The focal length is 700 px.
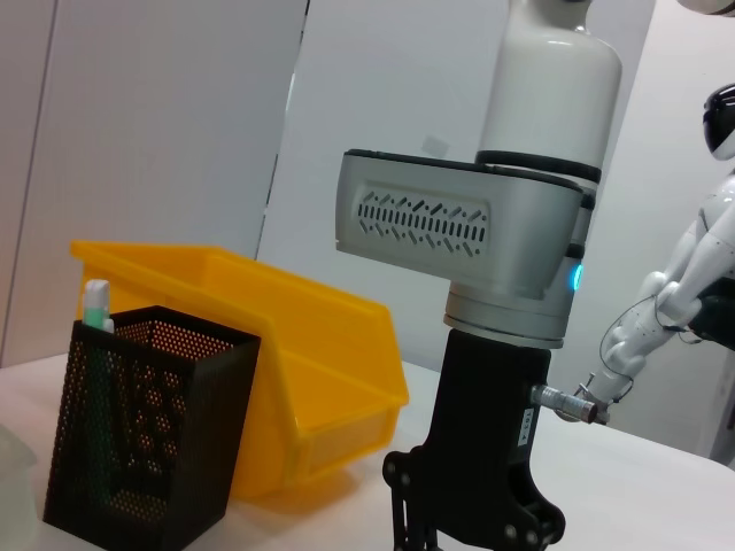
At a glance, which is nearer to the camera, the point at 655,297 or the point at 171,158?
the point at 171,158

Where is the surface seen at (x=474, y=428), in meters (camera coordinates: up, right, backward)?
(-0.061, 0.046, -0.283)

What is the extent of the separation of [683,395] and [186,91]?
7.319 ft

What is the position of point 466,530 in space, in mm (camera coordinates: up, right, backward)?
(-103, 44, -288)

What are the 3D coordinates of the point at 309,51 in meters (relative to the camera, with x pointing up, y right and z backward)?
(0.281, -0.062, -0.868)

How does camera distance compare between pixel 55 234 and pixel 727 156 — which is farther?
pixel 727 156

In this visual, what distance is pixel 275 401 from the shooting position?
39.5 centimetres

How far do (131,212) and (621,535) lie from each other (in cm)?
48.8

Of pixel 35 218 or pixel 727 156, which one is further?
pixel 727 156

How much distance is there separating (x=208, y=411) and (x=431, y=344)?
541 mm

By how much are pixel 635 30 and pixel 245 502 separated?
0.66m

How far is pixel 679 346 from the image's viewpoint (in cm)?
241.1

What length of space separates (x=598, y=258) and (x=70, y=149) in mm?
2180

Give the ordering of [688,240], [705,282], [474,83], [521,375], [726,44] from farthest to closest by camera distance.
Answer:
[726,44]
[688,240]
[705,282]
[474,83]
[521,375]

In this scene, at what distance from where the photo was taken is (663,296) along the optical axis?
178.3 cm

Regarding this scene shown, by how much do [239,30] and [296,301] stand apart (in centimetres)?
34.8

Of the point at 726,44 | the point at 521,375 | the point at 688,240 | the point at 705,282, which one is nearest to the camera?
the point at 521,375

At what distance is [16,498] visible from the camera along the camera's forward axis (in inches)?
11.84

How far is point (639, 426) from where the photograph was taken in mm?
2465

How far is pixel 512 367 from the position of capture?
274 millimetres

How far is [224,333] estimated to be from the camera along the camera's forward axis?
400 millimetres

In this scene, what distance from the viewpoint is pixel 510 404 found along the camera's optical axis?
27.6 centimetres

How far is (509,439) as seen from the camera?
277mm
